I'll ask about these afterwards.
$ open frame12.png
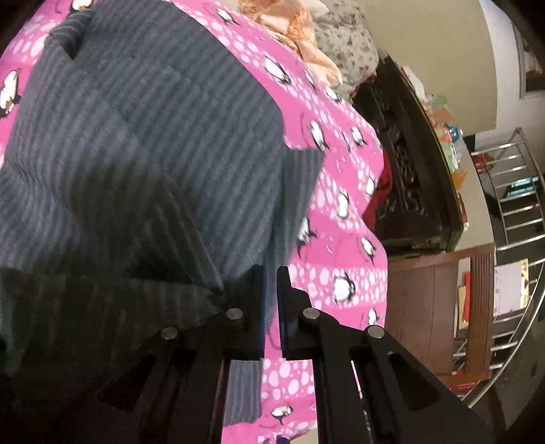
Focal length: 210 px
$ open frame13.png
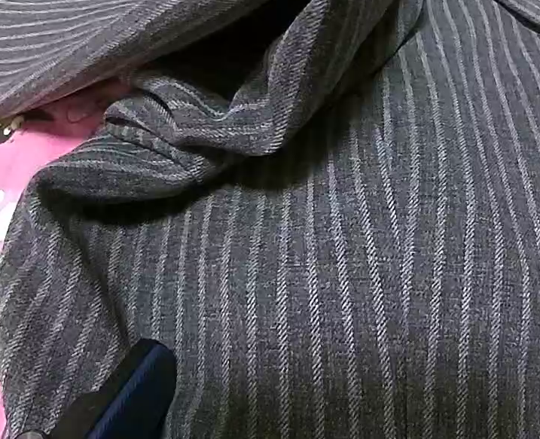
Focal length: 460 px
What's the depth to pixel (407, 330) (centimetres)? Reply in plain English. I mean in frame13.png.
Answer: 10.3 cm.
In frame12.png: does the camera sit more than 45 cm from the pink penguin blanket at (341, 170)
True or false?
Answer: False.
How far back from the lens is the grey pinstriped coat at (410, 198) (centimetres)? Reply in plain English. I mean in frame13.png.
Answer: Depth: 12.3 cm.
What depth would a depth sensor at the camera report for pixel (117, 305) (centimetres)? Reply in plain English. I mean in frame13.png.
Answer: The camera is 11.7 cm from pixel (117, 305).
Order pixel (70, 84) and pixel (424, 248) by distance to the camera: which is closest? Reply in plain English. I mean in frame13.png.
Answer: Pixel (424, 248) is nearer the lens.
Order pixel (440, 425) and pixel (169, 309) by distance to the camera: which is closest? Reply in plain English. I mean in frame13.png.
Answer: Pixel (440, 425) is nearer the lens.
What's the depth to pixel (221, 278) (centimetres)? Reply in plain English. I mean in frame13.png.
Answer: 11.8 cm, roughly.
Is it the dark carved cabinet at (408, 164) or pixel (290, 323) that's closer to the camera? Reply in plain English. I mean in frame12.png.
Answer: Pixel (290, 323) is closer to the camera.
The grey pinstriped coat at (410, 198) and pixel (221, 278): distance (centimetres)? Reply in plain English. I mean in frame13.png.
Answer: About 5.5 cm, straight-line.
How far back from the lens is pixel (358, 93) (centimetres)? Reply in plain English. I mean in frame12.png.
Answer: I'd say 87.0 cm.
